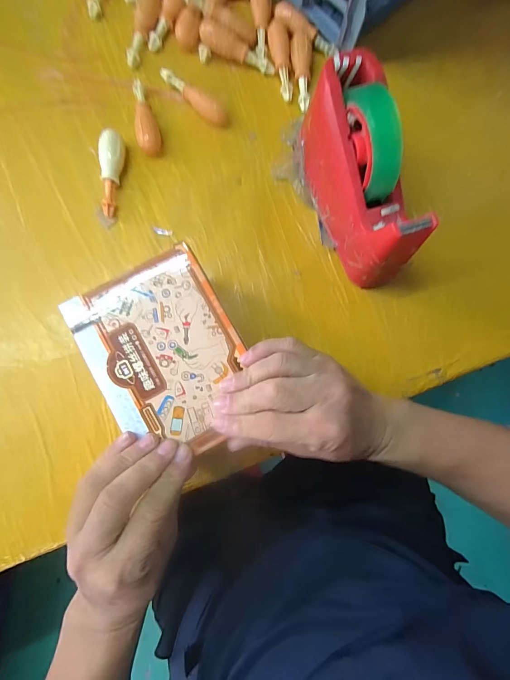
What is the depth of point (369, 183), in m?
0.304
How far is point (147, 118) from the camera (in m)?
0.372
